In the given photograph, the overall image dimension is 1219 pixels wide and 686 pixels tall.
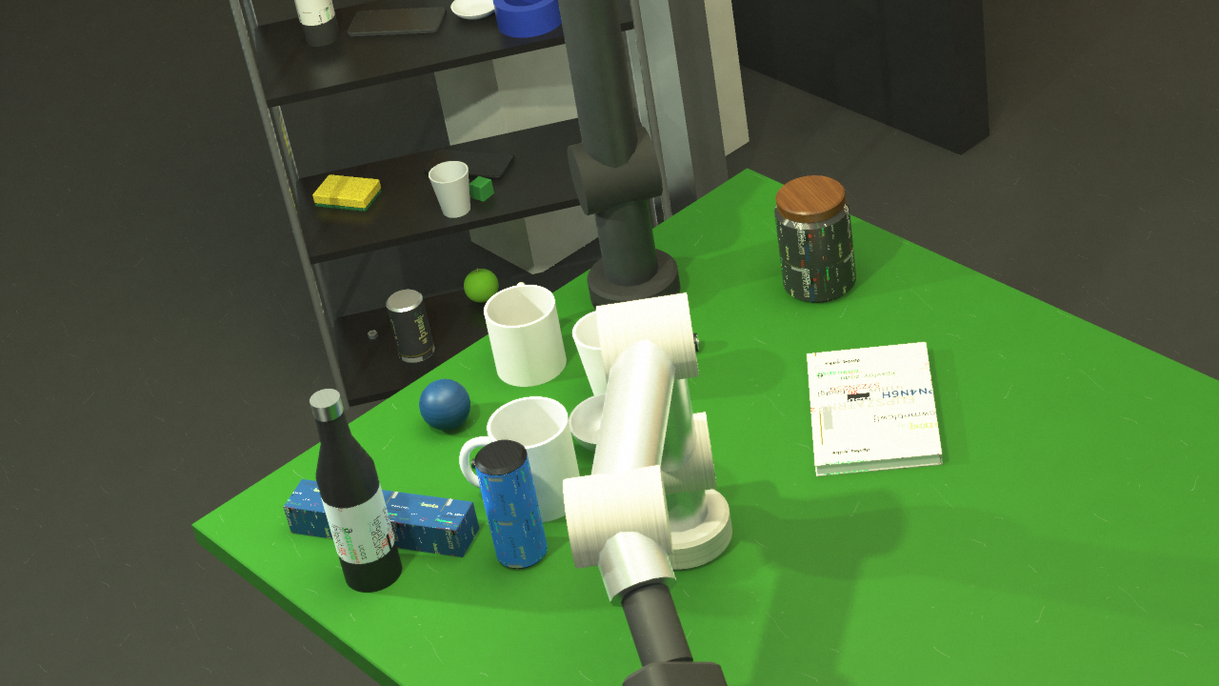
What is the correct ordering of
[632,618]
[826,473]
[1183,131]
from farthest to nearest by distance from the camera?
[1183,131]
[826,473]
[632,618]

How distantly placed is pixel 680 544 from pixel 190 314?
7.443ft

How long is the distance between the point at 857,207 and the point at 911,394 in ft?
6.264

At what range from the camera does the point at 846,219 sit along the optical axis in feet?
8.373

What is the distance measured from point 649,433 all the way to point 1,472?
2.362 m

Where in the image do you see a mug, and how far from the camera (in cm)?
[525,335], 251.4 cm

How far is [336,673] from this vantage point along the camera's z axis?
3.497m

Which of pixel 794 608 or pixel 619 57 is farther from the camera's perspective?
pixel 619 57

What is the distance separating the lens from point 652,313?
201.9cm

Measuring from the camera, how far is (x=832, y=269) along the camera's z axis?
2.571 meters

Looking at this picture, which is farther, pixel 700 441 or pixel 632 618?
pixel 700 441

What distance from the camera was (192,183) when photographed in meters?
4.725

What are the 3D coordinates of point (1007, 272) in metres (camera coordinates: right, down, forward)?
(0.712, -0.127, 4.069)

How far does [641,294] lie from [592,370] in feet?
0.548

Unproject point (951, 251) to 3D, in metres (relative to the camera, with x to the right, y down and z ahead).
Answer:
(0.624, -0.168, 4.144)

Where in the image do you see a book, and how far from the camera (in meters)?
(872,410), 2.412 meters

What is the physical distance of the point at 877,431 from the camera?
2.383m

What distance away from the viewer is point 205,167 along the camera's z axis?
4.771 meters

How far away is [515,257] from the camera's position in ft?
14.074
